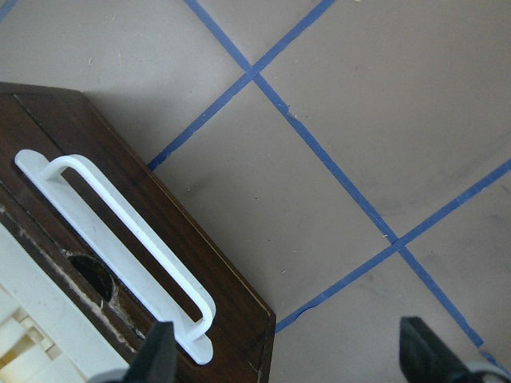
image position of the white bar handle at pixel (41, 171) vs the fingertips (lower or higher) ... Higher.
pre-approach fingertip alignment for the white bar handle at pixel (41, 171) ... Left 6.5 inches, up 2.4 inches.
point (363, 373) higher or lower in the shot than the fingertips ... Lower.
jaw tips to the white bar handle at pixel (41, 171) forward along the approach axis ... 4.2 inches.
